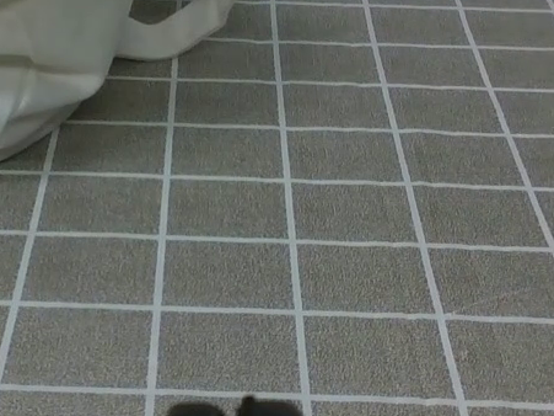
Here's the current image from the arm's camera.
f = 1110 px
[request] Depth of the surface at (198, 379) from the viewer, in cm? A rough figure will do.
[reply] I'd say 36cm.
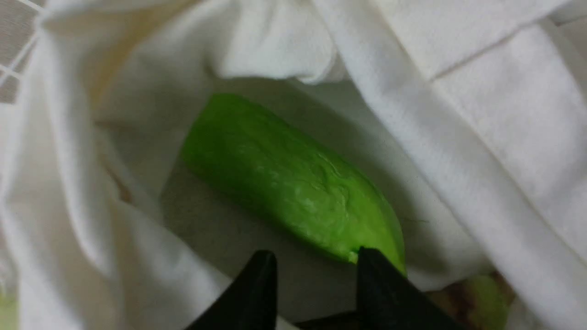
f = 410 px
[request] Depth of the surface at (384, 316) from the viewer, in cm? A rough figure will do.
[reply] I'd say 9cm.
